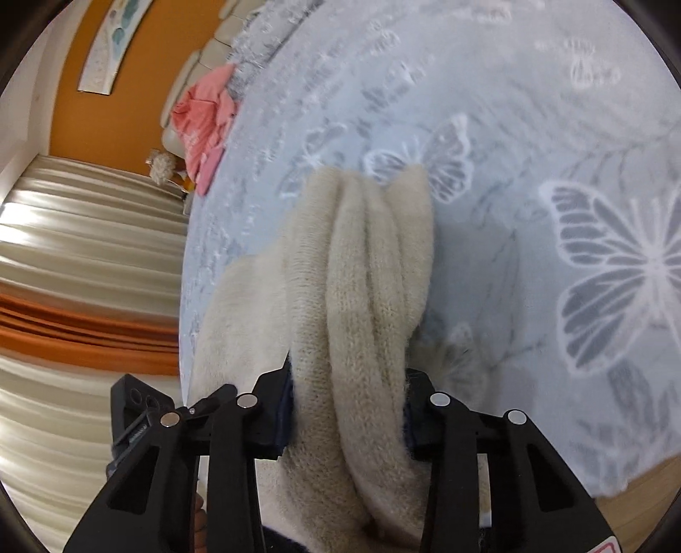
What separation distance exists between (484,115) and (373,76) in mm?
197

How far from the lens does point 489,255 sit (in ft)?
0.472

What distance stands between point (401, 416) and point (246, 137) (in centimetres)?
84.4

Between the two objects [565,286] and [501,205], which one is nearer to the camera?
[565,286]

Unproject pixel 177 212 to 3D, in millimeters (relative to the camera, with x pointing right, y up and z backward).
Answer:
(-1483, 635, -1899)

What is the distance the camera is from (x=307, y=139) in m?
0.350

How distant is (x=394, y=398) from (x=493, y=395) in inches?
3.36

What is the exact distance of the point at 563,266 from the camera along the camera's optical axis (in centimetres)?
10.7

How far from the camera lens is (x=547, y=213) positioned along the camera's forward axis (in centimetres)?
11.7

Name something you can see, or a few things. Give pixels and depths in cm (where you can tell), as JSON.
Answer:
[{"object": "pink cloth", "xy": [204, 123], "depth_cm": 107.1}, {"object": "orange wall", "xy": [141, 77]}]

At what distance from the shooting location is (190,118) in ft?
3.587

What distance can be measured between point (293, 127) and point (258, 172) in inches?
4.89

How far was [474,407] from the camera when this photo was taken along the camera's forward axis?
0.131 m

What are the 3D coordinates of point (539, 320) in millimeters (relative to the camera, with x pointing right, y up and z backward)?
(108, -20, -114)

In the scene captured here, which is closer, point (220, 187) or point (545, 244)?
point (545, 244)

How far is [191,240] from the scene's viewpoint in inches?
39.04

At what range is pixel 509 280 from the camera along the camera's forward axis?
5.20 inches

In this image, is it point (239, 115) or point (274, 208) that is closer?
point (274, 208)
